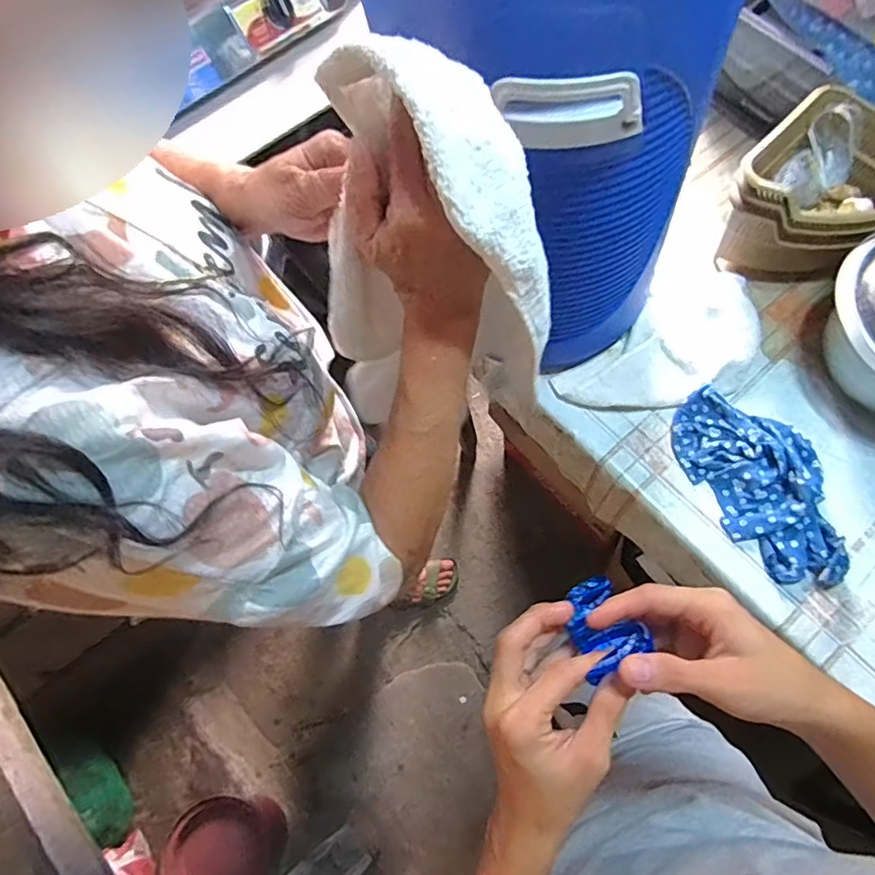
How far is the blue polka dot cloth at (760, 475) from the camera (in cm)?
69.9
